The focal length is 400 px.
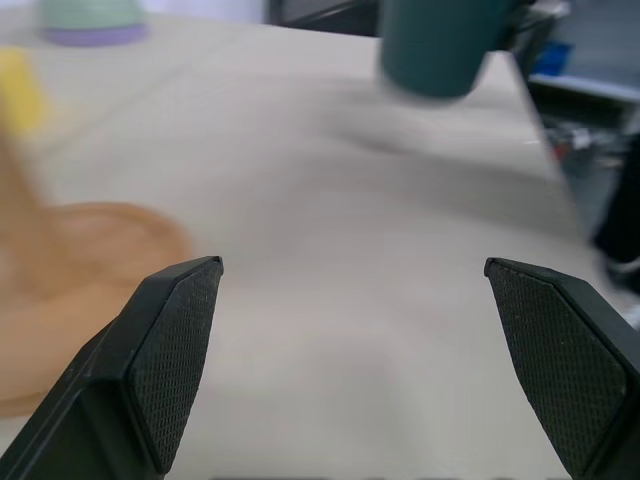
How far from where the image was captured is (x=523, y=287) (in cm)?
8.4

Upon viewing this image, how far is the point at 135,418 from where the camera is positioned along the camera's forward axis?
59 mm

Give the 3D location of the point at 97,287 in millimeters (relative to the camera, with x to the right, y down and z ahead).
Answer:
(-105, 22, 184)

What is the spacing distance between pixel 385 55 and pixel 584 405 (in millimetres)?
327

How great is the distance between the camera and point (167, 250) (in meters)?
0.203

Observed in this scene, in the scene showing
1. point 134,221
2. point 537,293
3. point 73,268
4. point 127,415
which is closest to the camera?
point 127,415

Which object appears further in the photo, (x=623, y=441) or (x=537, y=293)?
(x=537, y=293)

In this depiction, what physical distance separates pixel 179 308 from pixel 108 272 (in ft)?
0.455

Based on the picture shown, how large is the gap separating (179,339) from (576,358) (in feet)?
0.229

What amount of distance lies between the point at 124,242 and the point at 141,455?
0.165m

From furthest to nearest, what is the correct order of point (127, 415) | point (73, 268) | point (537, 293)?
point (73, 268) → point (537, 293) → point (127, 415)

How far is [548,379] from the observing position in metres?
0.072

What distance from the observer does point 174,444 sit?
0.070m

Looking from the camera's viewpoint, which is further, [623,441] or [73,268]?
[73,268]

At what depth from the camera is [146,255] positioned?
0.656 ft

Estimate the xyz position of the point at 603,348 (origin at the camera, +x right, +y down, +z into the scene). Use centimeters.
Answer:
(4.4, 1.7, 6.1)

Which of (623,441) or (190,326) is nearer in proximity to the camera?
(623,441)

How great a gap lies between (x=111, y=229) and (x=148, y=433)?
0.179 metres

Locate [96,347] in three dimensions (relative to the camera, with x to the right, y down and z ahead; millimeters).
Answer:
(-36, 17, 62)

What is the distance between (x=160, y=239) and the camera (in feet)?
0.686

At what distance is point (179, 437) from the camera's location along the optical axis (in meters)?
0.073

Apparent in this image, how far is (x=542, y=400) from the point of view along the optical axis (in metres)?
0.074
